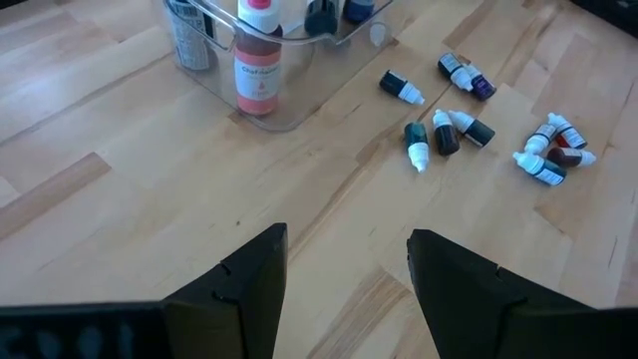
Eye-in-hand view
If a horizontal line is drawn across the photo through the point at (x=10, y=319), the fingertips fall above it.
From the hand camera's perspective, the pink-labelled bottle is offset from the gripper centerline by 64 mm up.
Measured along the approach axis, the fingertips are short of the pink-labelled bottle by 146 mm.
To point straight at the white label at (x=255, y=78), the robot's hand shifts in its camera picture up.
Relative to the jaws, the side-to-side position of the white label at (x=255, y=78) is 61 mm to the left.
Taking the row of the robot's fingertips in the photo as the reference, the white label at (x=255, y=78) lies above it.
